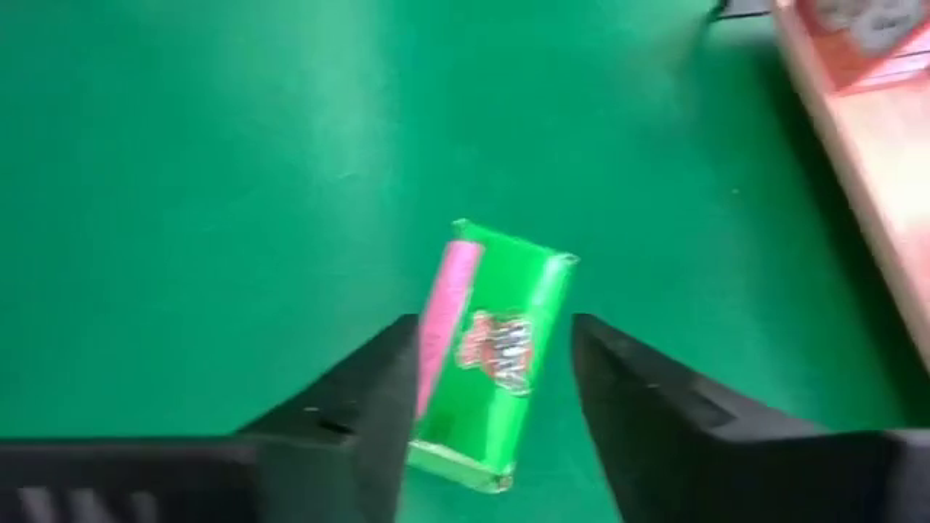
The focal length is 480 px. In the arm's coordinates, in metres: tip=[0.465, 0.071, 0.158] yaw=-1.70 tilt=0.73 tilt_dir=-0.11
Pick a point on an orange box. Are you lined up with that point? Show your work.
Orange box: at (869, 34)
Going straight down, the gripper lands at: (499, 359)
Error right in the picture ≈ 0.200 m
Error up in the picture ≈ 0.178 m
Picture right, in the arm's axes = (cos(yaw), sin(yaw)) = (cos(-1.70), sin(-1.70)) = (-0.129, -0.992)
Picture up, in the arm's axes = (-sin(yaw), cos(yaw)) = (0.992, -0.129)
Move = error right · picture right + error up · picture up = 0.200 · (-0.129, -0.992) + 0.178 · (0.992, -0.129) = (0.151, -0.221) m
Target = tip + move = (0.465, 0.071) + (0.151, -0.221) = (0.616, -0.150) m
Distance to move = √(0.151² + (-0.221)²) = 0.268 m
Lined up (within 0.02 m)? 0.268 ≥ 0.02, so no
